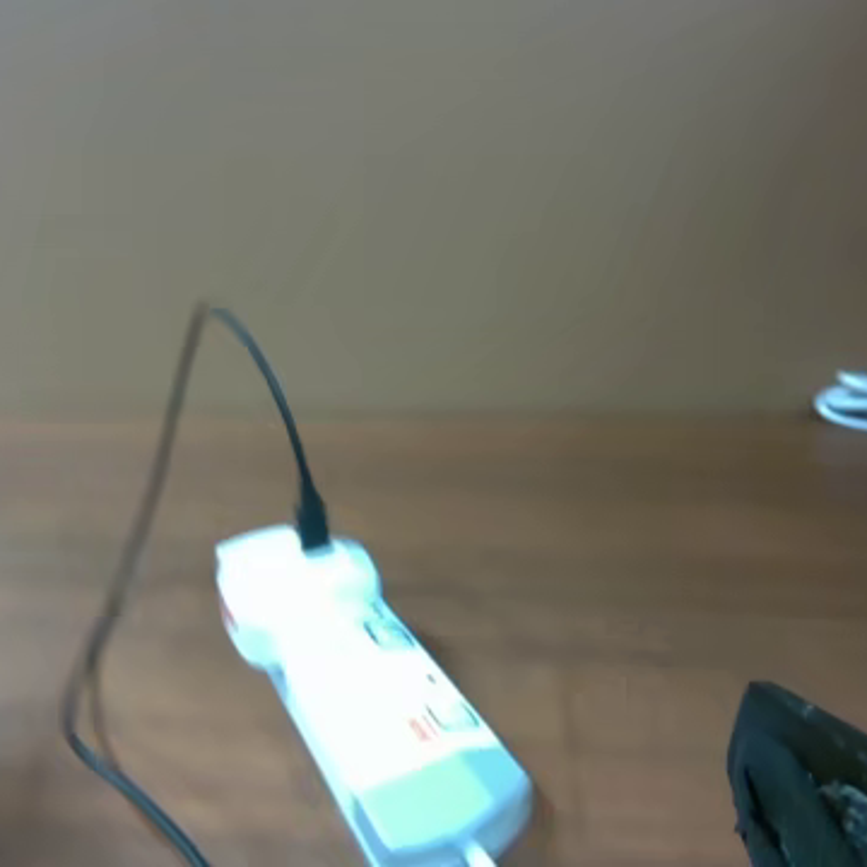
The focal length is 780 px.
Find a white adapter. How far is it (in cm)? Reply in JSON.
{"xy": [425, 774], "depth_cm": 28.7}
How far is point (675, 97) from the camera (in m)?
0.533
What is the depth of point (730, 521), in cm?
48.2
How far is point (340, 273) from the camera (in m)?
0.606
